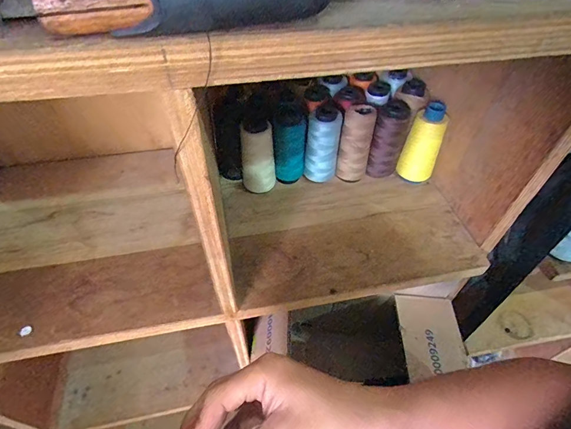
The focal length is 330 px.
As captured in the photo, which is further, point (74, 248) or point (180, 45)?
point (74, 248)

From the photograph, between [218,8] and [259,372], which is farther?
[259,372]

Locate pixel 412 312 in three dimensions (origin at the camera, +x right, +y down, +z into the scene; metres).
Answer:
(0.191, 0.148, 0.504)

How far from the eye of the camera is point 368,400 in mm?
229

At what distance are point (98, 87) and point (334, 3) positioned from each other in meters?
0.136

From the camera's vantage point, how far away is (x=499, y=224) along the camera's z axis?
15.95 inches

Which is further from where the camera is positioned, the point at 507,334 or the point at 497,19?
the point at 507,334

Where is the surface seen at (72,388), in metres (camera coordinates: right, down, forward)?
(-0.380, 0.310, 0.597)

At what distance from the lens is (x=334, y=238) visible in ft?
1.442

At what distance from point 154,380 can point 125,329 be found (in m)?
0.331

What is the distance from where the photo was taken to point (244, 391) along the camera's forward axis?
222 mm

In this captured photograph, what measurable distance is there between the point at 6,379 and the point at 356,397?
500 mm

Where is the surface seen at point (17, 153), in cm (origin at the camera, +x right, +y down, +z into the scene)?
(-39.9, -9.1, 49.9)

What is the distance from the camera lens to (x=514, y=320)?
0.721 metres

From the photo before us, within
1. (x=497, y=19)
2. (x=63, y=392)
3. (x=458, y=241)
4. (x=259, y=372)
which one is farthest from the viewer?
(x=63, y=392)

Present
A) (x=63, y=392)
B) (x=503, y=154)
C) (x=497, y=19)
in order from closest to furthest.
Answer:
(x=497, y=19)
(x=503, y=154)
(x=63, y=392)

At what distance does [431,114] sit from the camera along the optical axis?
44.0cm

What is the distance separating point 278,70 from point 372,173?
0.360m

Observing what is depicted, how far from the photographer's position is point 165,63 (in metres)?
0.167

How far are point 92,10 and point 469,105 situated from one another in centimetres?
40.9

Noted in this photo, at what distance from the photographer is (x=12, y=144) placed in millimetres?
489

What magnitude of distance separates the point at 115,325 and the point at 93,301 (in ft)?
0.134

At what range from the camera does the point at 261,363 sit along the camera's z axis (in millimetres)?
229
